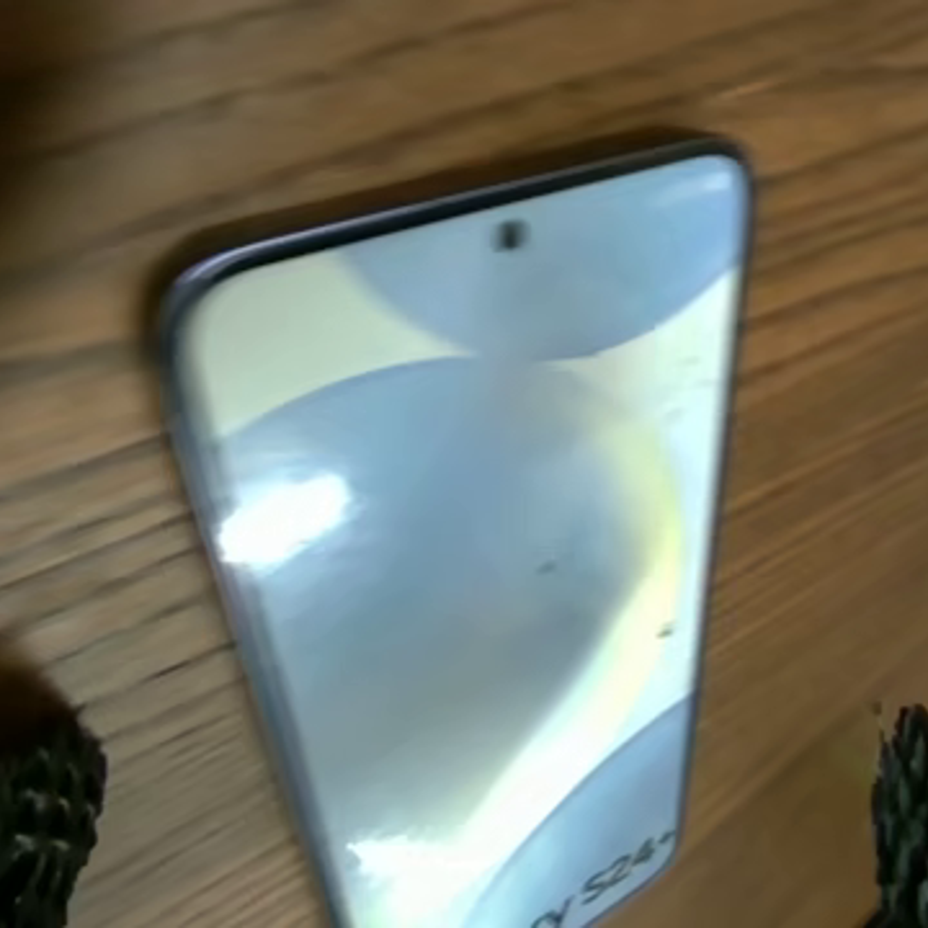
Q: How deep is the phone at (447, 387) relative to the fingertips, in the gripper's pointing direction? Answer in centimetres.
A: 1.9 centimetres
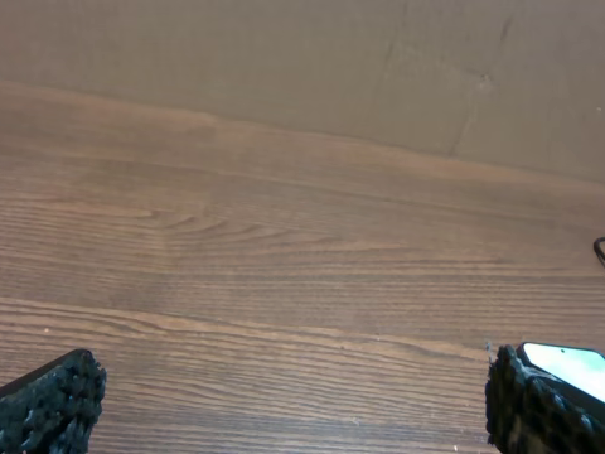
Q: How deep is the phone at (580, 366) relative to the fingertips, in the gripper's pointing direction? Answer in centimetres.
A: 17.1 centimetres
